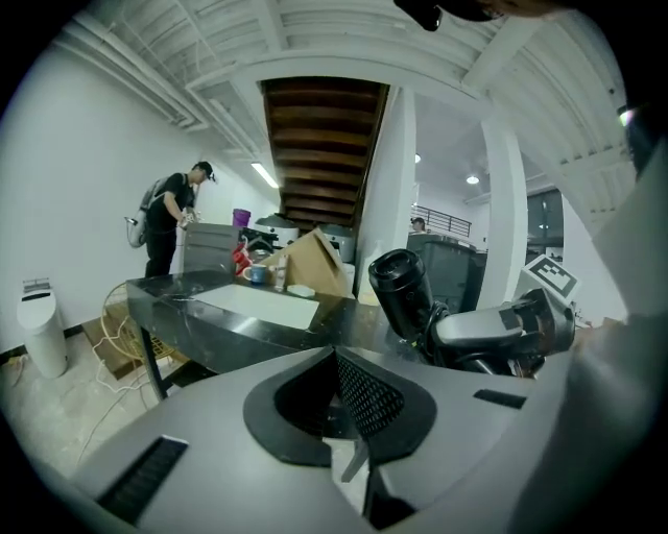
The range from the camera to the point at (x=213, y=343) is 0.31 m.
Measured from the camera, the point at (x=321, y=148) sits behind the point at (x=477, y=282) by 0.65 m.
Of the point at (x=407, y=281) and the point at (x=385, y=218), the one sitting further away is the point at (x=385, y=218).
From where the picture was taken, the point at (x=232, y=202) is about 2.97 m away.
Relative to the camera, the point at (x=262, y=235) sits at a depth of 1.22 m.
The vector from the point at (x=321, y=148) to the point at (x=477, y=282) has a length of 2.32 m.
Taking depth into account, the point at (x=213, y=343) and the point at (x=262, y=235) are 1.06 m apart.
